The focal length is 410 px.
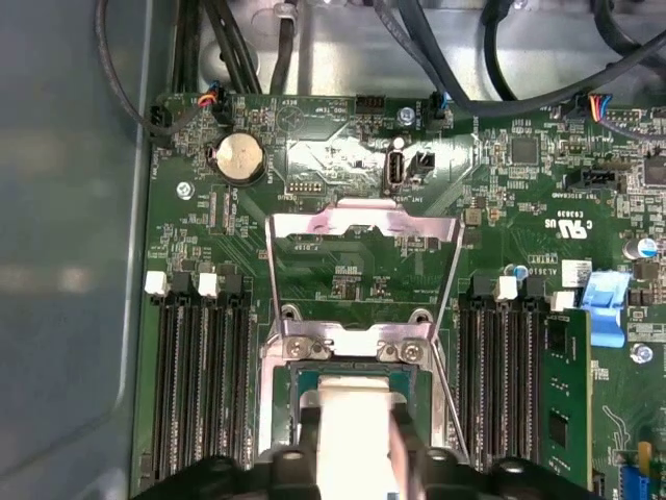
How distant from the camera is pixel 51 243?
121 millimetres

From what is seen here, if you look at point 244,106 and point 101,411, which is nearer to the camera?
point 101,411

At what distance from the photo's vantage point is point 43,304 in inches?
4.66

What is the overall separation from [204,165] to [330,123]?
0.189ft

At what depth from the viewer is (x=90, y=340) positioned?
0.468 feet

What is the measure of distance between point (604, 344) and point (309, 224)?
5.23 inches

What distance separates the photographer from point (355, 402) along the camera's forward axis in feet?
0.512

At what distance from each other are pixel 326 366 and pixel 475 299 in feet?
0.215

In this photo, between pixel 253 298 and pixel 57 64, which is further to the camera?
pixel 253 298

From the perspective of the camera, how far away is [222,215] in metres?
0.177

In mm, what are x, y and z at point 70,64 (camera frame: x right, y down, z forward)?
(-81, -59, 127)

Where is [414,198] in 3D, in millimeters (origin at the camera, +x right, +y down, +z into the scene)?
(36, -24, 177)

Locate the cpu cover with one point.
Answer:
(359,221)

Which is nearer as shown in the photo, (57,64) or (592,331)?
(57,64)

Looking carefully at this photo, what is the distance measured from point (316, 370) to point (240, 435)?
42 mm

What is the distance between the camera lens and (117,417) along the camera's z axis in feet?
0.527

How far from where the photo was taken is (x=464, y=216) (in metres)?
0.176

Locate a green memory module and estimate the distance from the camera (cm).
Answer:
[567,386], 14.9 cm

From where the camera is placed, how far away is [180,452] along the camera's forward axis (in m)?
0.167
